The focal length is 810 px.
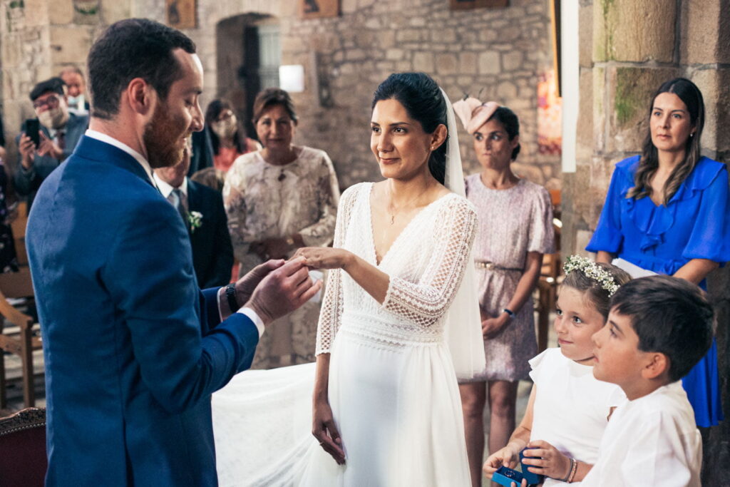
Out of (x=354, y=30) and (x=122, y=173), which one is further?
(x=354, y=30)

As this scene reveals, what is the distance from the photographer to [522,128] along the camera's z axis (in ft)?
35.1

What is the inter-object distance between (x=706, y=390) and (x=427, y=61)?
8.76 meters

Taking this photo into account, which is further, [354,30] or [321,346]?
[354,30]

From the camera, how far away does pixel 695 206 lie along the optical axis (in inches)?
120

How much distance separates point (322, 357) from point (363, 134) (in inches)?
384

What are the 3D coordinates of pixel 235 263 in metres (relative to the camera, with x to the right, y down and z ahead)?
(-0.93, 0.14, 5.88)

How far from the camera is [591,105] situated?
3881 mm

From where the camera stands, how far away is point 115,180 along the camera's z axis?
1581 millimetres

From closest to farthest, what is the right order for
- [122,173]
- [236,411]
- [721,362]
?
[122,173], [236,411], [721,362]

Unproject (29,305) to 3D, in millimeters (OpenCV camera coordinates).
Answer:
(-2357, 436, 5727)

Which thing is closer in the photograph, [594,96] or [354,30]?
[594,96]

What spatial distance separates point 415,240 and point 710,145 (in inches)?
66.8

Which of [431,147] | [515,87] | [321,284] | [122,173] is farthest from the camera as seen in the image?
[515,87]

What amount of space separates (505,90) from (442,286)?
8.89 m

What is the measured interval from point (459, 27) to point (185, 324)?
10013 millimetres

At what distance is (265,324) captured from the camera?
5.92ft

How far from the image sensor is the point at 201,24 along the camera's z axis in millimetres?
12828

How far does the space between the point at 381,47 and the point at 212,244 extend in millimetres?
8221

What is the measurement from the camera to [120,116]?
163 cm

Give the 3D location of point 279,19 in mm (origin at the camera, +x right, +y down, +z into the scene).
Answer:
(-1313, -3451, 12562)

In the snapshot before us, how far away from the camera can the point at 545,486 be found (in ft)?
7.10

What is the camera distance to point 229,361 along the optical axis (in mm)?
1669
